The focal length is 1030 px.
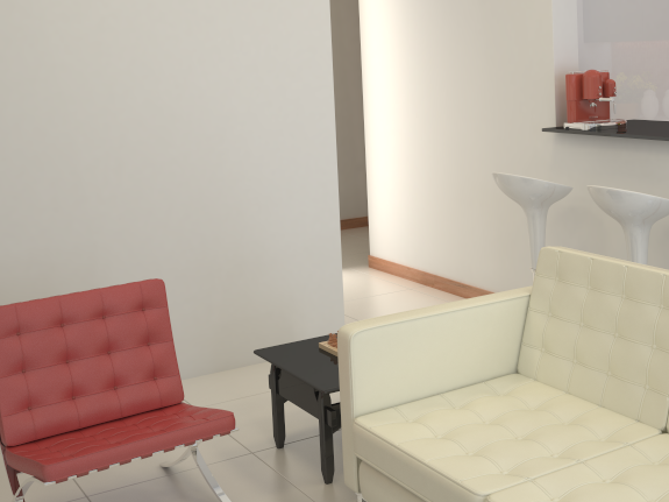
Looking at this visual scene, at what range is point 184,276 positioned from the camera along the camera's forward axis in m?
5.62

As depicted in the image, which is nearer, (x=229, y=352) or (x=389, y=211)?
(x=229, y=352)

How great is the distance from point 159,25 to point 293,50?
77cm

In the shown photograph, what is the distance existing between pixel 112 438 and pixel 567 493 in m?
1.68

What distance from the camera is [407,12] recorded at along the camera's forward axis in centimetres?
720

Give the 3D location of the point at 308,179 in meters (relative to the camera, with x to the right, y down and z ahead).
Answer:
(-0.14, -0.40, 5.87)

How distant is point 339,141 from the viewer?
9789 mm

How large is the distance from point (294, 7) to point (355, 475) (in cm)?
288

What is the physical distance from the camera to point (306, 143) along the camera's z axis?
5.83m

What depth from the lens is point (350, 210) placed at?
996cm

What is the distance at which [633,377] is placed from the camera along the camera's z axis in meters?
3.47

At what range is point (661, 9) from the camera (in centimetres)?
643

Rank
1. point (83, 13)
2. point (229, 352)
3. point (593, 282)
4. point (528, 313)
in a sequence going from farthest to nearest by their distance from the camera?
point (229, 352) → point (83, 13) → point (528, 313) → point (593, 282)

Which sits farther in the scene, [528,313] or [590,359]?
[528,313]

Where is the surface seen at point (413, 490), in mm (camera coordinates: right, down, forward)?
(253, 745, 3336)

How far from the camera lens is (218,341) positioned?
576 centimetres

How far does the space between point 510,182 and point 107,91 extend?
7.03 feet

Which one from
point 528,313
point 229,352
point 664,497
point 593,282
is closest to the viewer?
point 664,497

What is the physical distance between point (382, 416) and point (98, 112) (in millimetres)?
2442

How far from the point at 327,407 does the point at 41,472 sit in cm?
110

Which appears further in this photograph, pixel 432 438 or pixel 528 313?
pixel 528 313

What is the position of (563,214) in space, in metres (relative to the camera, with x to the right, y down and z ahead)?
(1.35, -0.21, 5.99)

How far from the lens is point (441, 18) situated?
6.83 m
